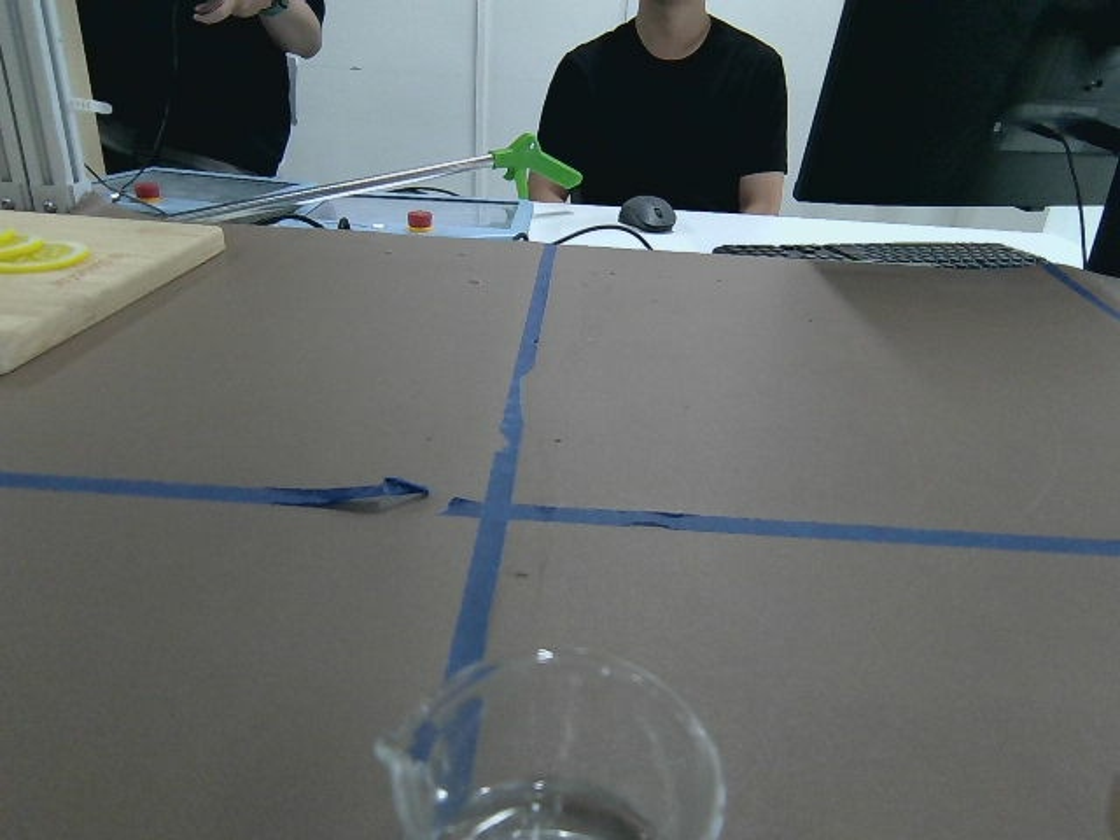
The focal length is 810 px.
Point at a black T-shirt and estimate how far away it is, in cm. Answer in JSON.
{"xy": [651, 126], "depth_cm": 153.4}
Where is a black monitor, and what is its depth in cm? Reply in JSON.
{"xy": [954, 104], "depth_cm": 68.7}
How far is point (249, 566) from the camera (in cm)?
26.1
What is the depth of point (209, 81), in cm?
148.0
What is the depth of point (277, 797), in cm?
18.5
